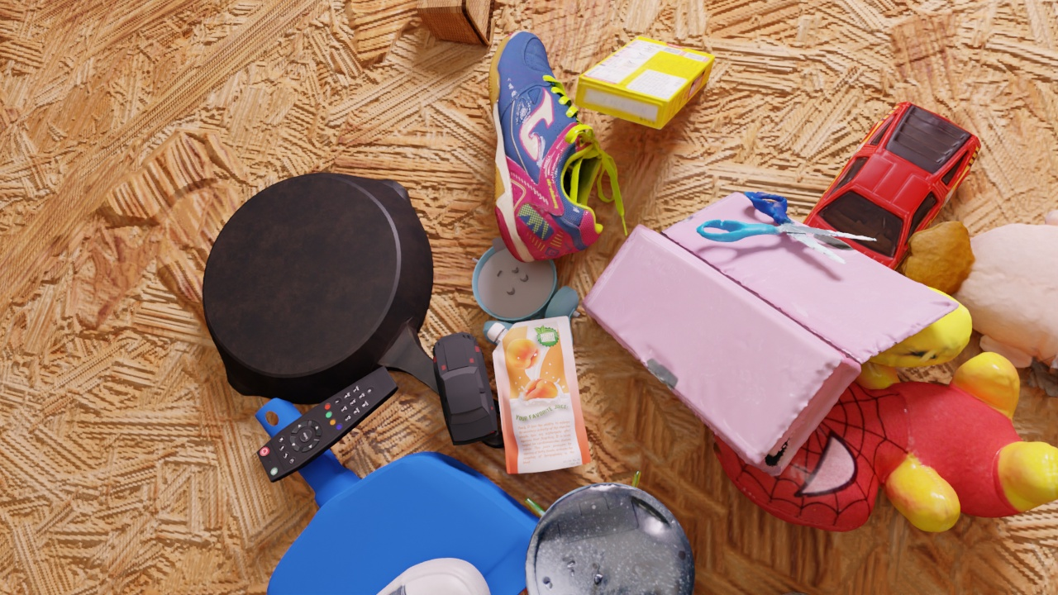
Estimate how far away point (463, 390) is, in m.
0.599
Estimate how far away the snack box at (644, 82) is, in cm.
64.5
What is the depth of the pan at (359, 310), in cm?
68.0
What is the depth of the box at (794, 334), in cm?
55.4
